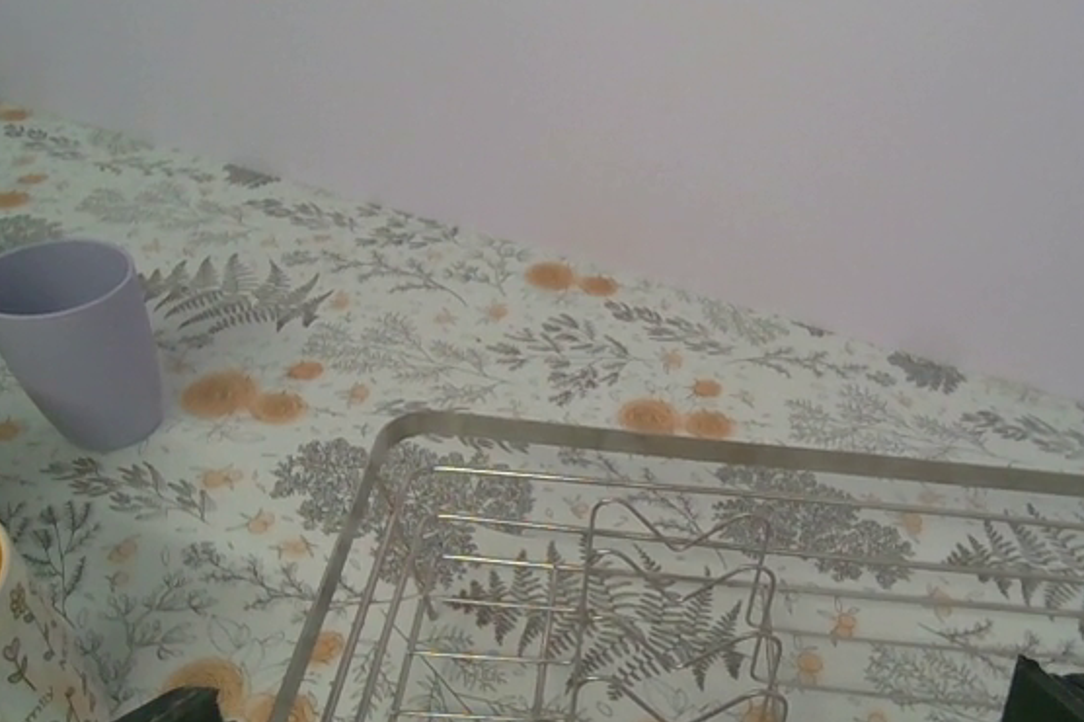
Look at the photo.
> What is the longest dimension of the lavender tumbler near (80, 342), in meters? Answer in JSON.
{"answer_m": 0.120}
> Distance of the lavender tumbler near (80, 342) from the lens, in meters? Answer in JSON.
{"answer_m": 0.434}
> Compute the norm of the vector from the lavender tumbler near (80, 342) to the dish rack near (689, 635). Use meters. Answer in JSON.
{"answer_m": 0.353}
